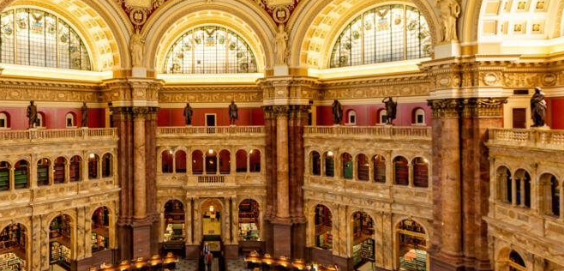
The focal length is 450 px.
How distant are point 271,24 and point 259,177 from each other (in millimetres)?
10533

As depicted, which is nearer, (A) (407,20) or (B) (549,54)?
(B) (549,54)

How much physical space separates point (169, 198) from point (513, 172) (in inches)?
808

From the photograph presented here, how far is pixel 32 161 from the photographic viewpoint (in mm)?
24122

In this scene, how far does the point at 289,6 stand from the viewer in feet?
98.1

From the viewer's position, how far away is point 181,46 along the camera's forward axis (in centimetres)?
3387

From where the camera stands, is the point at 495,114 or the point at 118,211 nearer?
the point at 495,114

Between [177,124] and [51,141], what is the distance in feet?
32.4

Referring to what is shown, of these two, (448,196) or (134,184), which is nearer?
(448,196)

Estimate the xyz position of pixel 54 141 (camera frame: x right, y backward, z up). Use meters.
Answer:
(-13.72, -25.14, -0.38)

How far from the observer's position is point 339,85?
1270 inches

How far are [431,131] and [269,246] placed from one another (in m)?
13.0

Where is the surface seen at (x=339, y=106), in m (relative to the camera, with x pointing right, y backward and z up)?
(3.47, -29.61, 1.82)

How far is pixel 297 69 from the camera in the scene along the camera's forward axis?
30.6 m

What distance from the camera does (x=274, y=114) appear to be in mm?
30759

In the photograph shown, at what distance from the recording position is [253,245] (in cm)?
3208

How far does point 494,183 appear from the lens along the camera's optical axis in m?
22.5

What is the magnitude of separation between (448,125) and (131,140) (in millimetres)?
19041

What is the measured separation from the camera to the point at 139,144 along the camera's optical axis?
29.0m

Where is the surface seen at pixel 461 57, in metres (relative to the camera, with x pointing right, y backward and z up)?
(8.42, -23.24, 3.71)

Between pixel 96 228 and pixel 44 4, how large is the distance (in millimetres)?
15778
